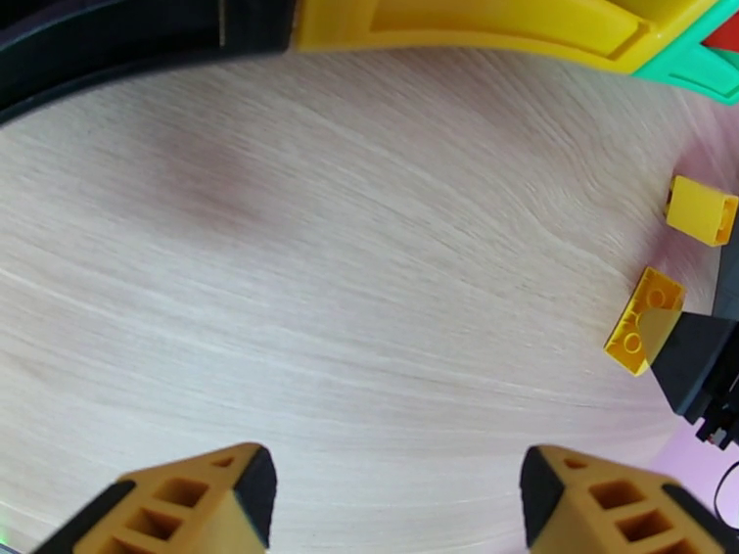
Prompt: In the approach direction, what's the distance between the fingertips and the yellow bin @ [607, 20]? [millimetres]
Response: around 57 millimetres

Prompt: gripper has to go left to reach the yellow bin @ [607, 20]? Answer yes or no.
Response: no

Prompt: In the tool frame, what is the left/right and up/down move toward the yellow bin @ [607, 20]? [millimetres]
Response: right by 61 millimetres; up by 106 millimetres

